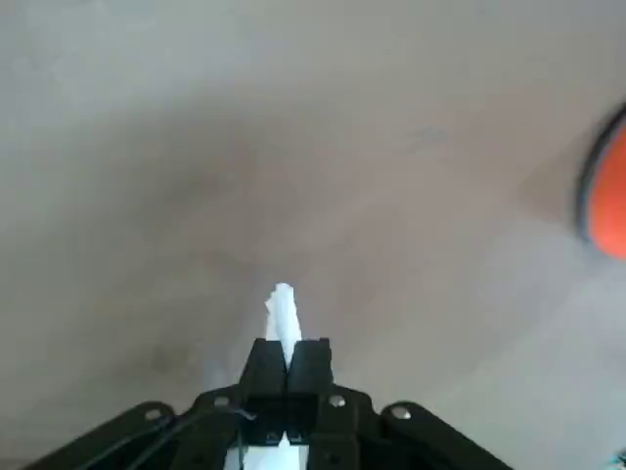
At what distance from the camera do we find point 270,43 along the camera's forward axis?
23.6 centimetres

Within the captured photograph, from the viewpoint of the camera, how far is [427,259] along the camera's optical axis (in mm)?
348

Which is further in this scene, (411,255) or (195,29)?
(411,255)

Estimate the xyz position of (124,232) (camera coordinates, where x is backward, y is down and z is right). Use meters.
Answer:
(-0.248, -0.004, -0.126)

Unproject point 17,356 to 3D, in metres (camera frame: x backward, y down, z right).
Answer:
(-0.254, 0.080, -0.202)

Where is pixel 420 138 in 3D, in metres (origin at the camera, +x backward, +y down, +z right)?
(-0.298, -0.079, 0.082)

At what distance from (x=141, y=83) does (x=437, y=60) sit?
205 mm

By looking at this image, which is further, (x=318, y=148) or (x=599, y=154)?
(x=599, y=154)

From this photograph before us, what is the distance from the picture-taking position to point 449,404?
1.465 ft

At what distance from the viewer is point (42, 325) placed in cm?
25.2

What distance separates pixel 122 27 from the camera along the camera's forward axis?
8.16 inches

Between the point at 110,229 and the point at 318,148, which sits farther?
the point at 318,148

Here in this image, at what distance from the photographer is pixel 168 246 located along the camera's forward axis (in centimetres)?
26.2

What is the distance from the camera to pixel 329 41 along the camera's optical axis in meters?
0.247

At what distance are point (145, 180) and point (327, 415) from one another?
0.201 meters

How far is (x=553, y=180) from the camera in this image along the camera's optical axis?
365 millimetres

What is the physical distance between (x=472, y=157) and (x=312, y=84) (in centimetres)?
15.6

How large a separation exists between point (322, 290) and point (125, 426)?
0.770 feet

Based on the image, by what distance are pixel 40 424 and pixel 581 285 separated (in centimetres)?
55.3

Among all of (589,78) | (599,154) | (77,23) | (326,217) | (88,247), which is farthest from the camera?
(599,154)

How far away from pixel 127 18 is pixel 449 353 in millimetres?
405

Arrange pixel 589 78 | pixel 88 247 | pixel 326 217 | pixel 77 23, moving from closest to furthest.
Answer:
pixel 77 23 < pixel 88 247 < pixel 326 217 < pixel 589 78

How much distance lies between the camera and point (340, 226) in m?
0.303
